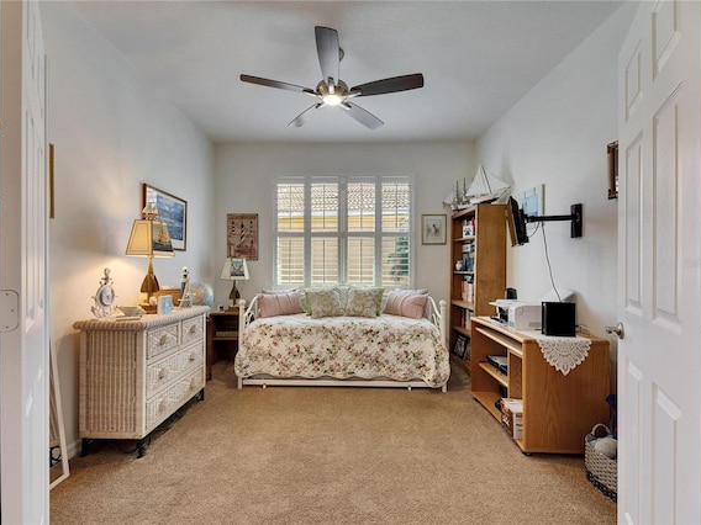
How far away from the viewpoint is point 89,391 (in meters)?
2.15

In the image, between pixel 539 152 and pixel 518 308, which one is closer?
pixel 518 308

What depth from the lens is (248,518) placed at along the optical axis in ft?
5.56

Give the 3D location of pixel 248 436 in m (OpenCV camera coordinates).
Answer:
(-0.69, 1.18, 2.50)

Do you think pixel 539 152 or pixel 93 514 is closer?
pixel 93 514

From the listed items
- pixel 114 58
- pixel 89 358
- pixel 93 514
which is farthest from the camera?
pixel 114 58

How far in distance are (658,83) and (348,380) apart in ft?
10.1

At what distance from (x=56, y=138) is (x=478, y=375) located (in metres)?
3.51

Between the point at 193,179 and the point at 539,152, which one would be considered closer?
the point at 539,152

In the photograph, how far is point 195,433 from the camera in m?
2.52

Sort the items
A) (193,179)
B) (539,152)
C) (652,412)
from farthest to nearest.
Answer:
(193,179), (539,152), (652,412)

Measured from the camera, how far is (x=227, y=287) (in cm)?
470

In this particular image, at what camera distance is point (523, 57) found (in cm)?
280

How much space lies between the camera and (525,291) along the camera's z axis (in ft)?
11.0

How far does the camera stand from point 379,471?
6.95ft

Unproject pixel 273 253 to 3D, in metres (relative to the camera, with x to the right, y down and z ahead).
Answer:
(-0.99, -0.12, 4.75)

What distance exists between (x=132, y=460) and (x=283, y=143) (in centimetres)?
374

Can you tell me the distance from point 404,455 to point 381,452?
0.14 m

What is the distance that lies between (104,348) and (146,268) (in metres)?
0.98

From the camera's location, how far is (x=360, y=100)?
3.48 meters

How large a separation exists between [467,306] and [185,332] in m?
2.90

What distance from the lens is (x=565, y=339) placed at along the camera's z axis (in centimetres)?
235

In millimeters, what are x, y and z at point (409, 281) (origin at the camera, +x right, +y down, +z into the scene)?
(728, 241, 4743)
